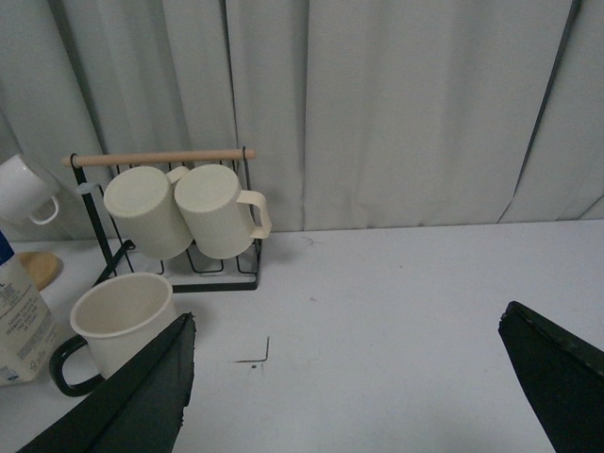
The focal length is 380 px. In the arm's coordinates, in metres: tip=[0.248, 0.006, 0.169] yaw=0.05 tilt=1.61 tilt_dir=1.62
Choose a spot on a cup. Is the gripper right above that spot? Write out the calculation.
Cup: pixel (126, 310)
Where the gripper would land: below the image
Error right in the image ≈ -0.213 m
Error up in the image ≈ 0.248 m
Image right, in the arm's axes = (cos(yaw), sin(yaw)) = (cos(0.05), sin(0.05)) = (0.999, 0.050)
Image up, in the arm's axes = (-sin(yaw), cos(yaw)) = (-0.050, 0.999)
Move = error right * image right + error up * image up = -0.213 * (0.999, 0.050) + 0.248 * (-0.050, 0.999) = (-0.225, 0.237) m
Goal = tip + move = (0.248, 0.006) + (-0.225, 0.237) = (0.023, 0.243) m
Distance to move = sqrt((-0.225)^2 + 0.237^2) = 0.327 m
Lined up (within 0.02 m)? 0.327 >= 0.02, so no
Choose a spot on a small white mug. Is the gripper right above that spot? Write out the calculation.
Small white mug: pixel (212, 202)
Where the gripper would land: below the image
Error right in the image ≈ -0.114 m
Error up in the image ≈ 0.308 m
Image right, in the arm's axes = (cos(yaw), sin(yaw)) = (cos(0.05), sin(0.05)) = (0.999, 0.050)
Image up, in the arm's axes = (-sin(yaw), cos(yaw)) = (-0.050, 0.999)
Move = error right * image right + error up * image up = -0.114 * (0.999, 0.050) + 0.308 * (-0.050, 0.999) = (-0.129, 0.302) m
Goal = tip + move = (0.248, 0.006) + (-0.129, 0.302) = (0.119, 0.308) m
Distance to move = sqrt((-0.129)^2 + 0.302^2) = 0.328 m
Lined up (within 0.02 m)? 0.328 >= 0.02, so no
